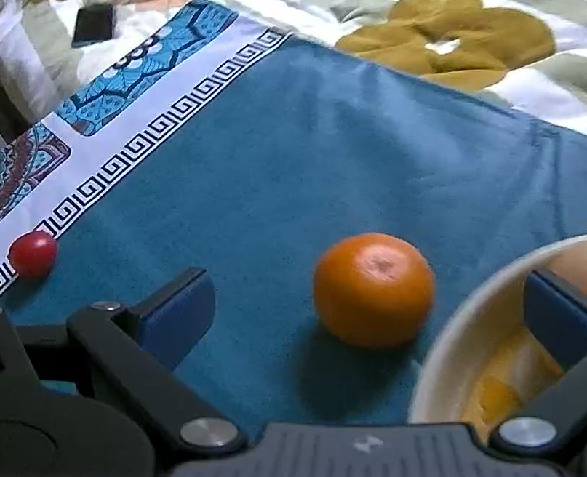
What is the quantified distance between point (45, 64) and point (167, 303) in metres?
0.930

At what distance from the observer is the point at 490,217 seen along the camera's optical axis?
0.308 meters

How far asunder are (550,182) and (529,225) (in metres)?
0.036

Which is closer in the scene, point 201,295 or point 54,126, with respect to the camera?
point 201,295

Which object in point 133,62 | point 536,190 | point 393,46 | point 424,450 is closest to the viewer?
point 424,450

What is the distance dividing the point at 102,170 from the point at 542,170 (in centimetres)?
32.0

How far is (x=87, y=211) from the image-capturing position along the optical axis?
381mm

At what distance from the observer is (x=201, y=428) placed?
66mm

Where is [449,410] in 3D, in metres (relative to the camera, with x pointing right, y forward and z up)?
(0.069, 0.235, -0.082)

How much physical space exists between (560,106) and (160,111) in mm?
471

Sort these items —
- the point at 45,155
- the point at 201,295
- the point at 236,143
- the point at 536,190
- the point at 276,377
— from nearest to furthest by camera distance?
the point at 201,295 → the point at 276,377 → the point at 536,190 → the point at 236,143 → the point at 45,155

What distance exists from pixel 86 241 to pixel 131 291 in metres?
0.061

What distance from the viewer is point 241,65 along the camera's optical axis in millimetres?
443

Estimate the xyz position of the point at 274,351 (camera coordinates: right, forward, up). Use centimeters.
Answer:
(-1.1, 29.1, -6.2)

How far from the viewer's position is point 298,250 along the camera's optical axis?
12.79 inches

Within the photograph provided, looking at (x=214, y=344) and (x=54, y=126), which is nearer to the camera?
(x=214, y=344)

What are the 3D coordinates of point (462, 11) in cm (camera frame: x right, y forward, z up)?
(24.9, 73.0, 33.6)

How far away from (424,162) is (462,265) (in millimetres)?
81

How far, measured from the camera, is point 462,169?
1.089 ft

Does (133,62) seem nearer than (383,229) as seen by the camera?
No

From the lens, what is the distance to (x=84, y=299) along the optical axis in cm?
33.5

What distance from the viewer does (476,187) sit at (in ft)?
1.056

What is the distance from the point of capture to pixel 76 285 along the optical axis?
34.3 cm
